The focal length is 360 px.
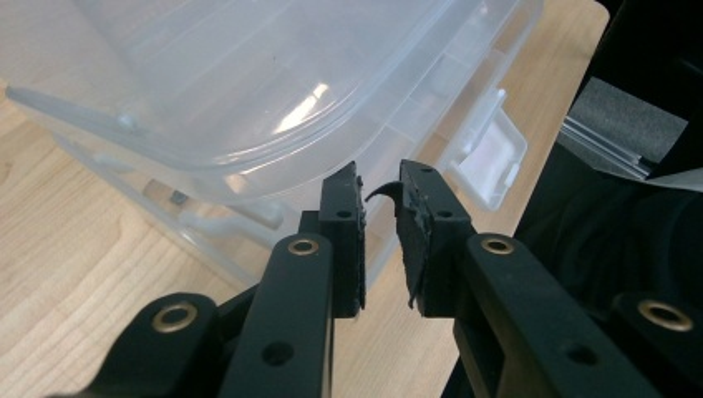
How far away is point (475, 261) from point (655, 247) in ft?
1.007

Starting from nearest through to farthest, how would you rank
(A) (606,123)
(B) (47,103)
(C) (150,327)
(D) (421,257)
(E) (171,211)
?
(C) (150,327)
(D) (421,257)
(E) (171,211)
(B) (47,103)
(A) (606,123)

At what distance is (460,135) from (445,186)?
12.9 cm

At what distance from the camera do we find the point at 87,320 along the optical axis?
23.0 cm

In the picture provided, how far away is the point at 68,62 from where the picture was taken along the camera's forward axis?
305 millimetres

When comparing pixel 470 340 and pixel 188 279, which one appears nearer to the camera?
pixel 470 340

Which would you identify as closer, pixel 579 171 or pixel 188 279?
pixel 188 279

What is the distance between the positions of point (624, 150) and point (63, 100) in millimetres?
1554

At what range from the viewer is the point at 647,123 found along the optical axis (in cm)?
134.3

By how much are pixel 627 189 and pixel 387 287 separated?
297 mm

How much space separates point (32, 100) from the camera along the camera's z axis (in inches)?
11.50

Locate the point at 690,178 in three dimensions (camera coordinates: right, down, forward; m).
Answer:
(0.327, -0.020, 0.345)

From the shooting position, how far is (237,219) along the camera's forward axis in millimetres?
273

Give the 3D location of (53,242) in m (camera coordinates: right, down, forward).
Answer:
(-0.208, 0.031, 0.249)

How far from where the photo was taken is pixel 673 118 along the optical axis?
1.371 m

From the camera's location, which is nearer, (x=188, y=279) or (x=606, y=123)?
(x=188, y=279)

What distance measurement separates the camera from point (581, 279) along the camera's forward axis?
0.299m

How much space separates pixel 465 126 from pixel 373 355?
162 millimetres

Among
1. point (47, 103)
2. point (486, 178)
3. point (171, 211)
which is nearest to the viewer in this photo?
point (486, 178)

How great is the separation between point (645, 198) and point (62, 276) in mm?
491

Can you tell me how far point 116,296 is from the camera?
239mm

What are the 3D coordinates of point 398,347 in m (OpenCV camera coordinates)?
(0.033, 0.103, 0.249)

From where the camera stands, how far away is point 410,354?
248 millimetres
